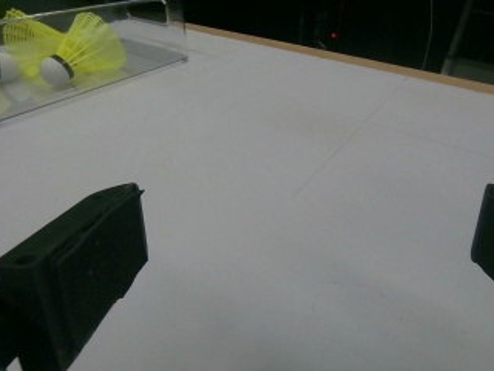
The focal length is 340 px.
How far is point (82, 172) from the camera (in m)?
0.23
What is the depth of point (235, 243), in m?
0.19
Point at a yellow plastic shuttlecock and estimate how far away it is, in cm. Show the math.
Pixel: (91, 51)
Edge pixels: (71, 78), (110, 26)
Size in pixels = √((110 - 71)² + (78 - 26)²) = 65 px
Actual size ≈ 6.6 cm
Distance = focal length · actual size / size in pixels = 340 · 6.6 / 65 = 34.5 cm
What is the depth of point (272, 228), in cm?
19.8
